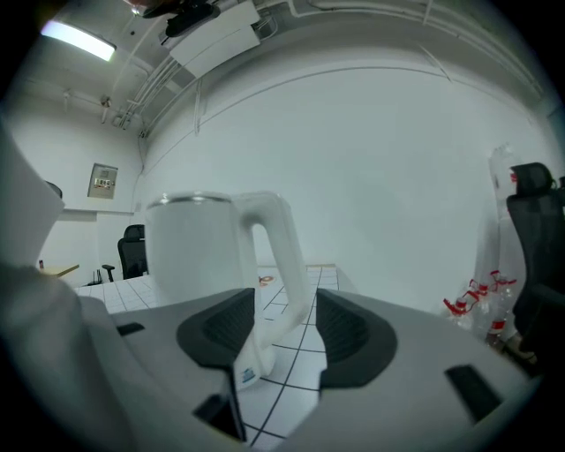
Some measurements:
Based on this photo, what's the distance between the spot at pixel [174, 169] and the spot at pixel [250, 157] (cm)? roughly 103.7 centimeters
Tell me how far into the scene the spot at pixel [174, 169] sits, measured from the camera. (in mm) The depth is 1164 millimeters.
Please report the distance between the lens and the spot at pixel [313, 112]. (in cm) The camera is 70.0 centimeters from the spot at pixel [313, 112].
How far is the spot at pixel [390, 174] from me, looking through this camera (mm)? It's roughly 568 millimeters from the lens.
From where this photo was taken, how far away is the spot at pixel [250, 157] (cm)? 83.7 centimeters, roughly.
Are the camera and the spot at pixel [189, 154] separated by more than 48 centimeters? yes
